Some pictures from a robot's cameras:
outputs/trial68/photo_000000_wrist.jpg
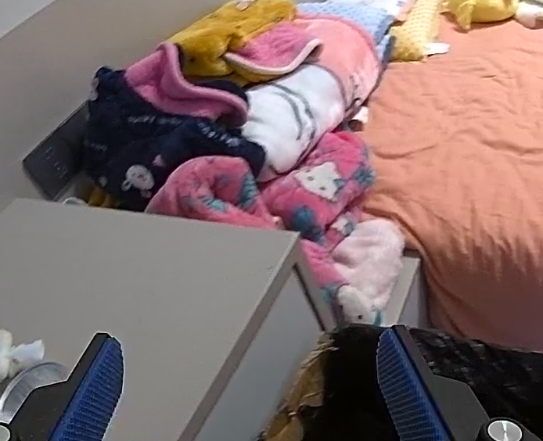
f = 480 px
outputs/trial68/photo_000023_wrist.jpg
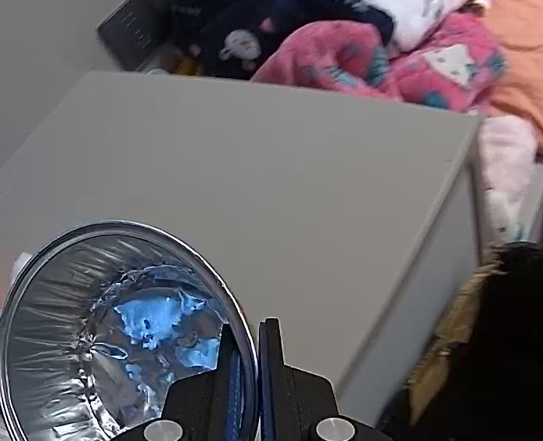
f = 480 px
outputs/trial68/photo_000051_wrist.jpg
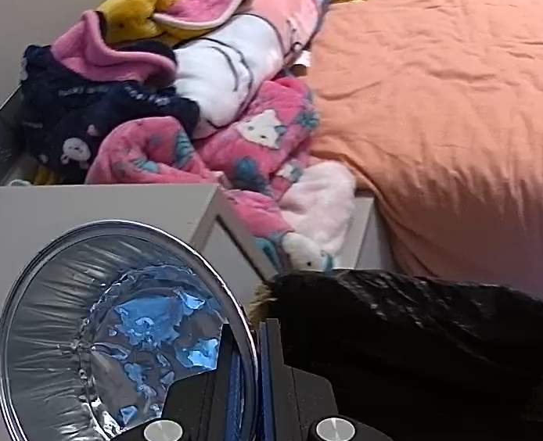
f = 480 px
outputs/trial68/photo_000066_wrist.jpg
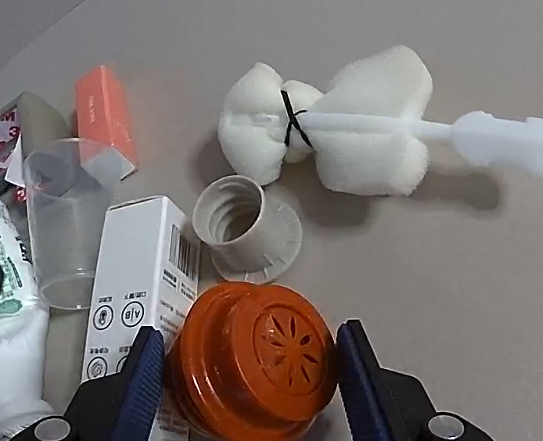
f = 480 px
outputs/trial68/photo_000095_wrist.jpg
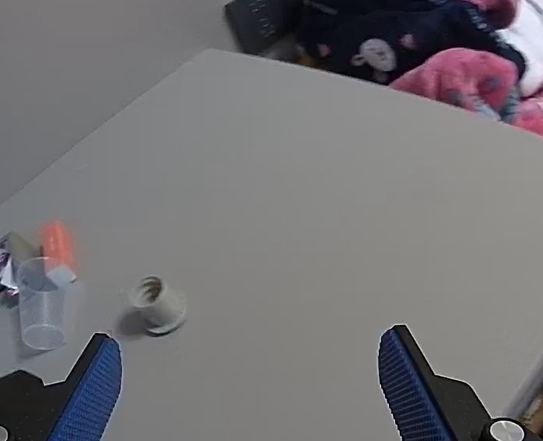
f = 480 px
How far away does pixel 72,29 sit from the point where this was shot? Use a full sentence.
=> From the viewpoint of this photo, pixel 72,29 is 46 centimeters away.
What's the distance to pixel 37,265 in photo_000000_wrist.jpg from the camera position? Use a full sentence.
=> Relative to the camera, pixel 37,265 in photo_000000_wrist.jpg sits at a depth of 51 centimeters.
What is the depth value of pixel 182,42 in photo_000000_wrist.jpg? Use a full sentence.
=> The scene depth at pixel 182,42 in photo_000000_wrist.jpg is 73 centimeters.
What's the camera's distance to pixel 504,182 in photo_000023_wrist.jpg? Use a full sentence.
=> Along the camera's viewing axis, pixel 504,182 in photo_000023_wrist.jpg is 55 centimeters out.
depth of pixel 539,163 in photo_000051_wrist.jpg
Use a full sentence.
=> Pixel 539,163 in photo_000051_wrist.jpg appears at a camera distance of 63 centimeters.
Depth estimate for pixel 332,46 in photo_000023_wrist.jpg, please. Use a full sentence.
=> Pixel 332,46 in photo_000023_wrist.jpg is at a depth of 45 centimeters.
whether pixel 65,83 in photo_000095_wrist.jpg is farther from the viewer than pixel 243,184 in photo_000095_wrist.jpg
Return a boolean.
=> true
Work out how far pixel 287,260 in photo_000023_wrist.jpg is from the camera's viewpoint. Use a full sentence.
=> Measured from the camera, pixel 287,260 in photo_000023_wrist.jpg is 27 centimeters away.
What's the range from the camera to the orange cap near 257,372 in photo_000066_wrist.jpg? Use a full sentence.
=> The picture puts the orange cap near 257,372 in photo_000066_wrist.jpg at a depth of 10 centimeters.
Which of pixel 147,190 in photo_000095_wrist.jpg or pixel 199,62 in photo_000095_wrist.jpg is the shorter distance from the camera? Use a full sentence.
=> Depth-wise, of pixel 147,190 in photo_000095_wrist.jpg and pixel 199,62 in photo_000095_wrist.jpg, the nearer is pixel 147,190 in photo_000095_wrist.jpg.
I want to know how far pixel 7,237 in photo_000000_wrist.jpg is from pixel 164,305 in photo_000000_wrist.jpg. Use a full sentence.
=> Pixel 7,237 in photo_000000_wrist.jpg and pixel 164,305 in photo_000000_wrist.jpg sit about 33 centimeters from each other.
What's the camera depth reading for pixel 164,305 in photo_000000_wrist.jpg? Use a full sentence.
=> The camera is separated from pixel 164,305 in photo_000000_wrist.jpg by 39 centimeters.
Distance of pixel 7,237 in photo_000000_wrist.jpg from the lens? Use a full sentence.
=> The camera is separated from pixel 7,237 in photo_000000_wrist.jpg by 59 centimeters.
